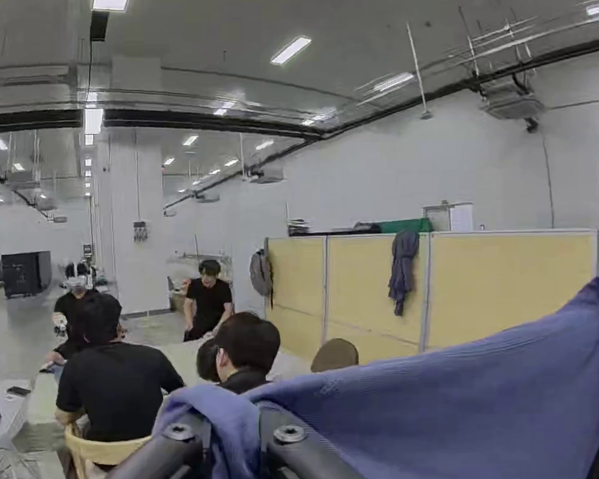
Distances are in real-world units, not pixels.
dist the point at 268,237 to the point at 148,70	4.88 m.
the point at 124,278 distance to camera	5.76 m.
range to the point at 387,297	2.26 m.
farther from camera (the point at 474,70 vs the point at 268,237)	The point at 474,70.
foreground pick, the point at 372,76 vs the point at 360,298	The point at 360,298.
